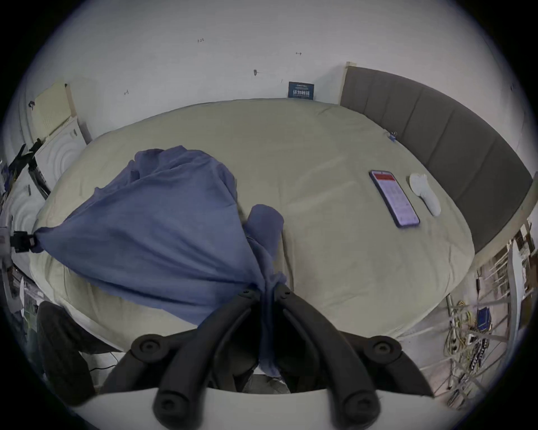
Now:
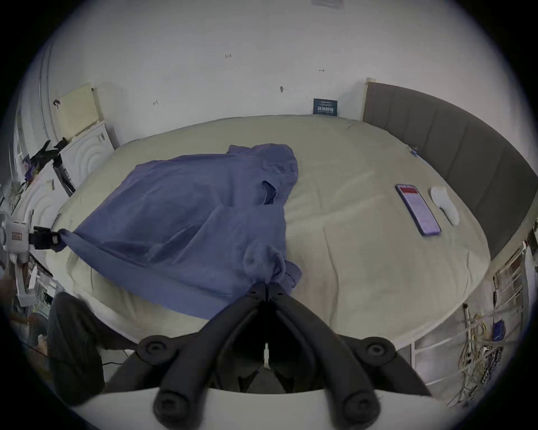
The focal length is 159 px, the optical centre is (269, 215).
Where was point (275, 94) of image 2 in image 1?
[248, 77]
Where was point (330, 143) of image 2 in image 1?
[301, 126]
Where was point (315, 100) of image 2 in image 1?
[291, 83]
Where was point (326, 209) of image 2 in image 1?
[288, 198]
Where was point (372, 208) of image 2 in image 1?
[342, 196]
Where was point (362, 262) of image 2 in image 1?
[326, 257]
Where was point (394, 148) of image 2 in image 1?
[370, 133]
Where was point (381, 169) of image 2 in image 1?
[355, 154]
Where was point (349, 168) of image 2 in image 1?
[319, 153]
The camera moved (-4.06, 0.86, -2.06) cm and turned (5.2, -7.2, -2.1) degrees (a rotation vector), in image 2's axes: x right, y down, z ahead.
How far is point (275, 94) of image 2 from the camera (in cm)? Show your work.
Same point in image 1: (248, 77)
Lens distortion: too large to triangulate
Depth ≈ 87.9 cm
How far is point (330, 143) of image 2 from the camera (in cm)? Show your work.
Same point in image 1: (301, 126)
Lens distortion: too large to triangulate
Depth ≈ 51.4 cm
